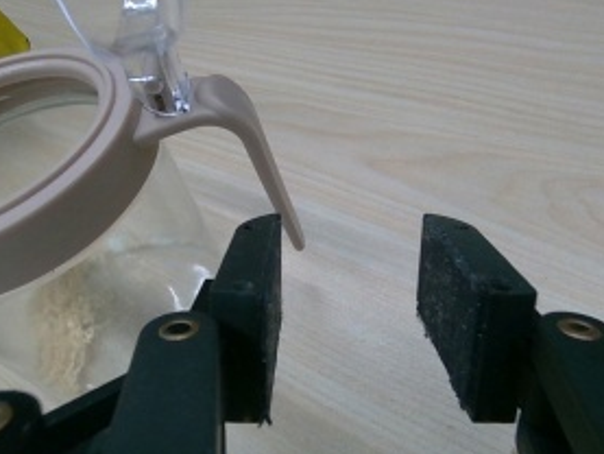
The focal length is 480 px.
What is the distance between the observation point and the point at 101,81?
0.412 ft

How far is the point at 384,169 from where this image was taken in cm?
21.6

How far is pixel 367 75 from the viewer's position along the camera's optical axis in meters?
0.265

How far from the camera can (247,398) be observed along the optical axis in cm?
7.7

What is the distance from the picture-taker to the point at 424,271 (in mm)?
102

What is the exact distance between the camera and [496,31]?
27.1 cm

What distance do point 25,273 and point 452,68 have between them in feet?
0.751

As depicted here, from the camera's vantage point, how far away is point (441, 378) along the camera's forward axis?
0.153m

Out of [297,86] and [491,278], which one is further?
[297,86]

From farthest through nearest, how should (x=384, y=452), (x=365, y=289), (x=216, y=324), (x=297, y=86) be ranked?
(x=297, y=86), (x=365, y=289), (x=384, y=452), (x=216, y=324)

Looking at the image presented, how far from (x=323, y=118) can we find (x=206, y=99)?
0.452 feet

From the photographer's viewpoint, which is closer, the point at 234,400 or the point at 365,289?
the point at 234,400

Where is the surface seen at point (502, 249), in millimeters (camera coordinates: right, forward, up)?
(77, 179, -9)

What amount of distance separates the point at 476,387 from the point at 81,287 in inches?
6.78

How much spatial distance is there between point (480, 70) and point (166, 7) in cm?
19.4

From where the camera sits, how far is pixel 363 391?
0.509 ft

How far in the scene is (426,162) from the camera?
21.5 cm

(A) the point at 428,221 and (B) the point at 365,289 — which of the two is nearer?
(A) the point at 428,221

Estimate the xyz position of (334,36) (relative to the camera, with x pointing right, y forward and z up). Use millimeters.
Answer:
(21, 297, 120)

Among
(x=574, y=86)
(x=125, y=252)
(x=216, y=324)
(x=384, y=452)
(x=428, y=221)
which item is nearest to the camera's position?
(x=216, y=324)

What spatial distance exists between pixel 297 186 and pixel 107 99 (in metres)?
0.112

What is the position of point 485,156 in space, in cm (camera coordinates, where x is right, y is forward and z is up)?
(8.2, 21.1, 3.2)

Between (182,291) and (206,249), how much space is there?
2.2 cm
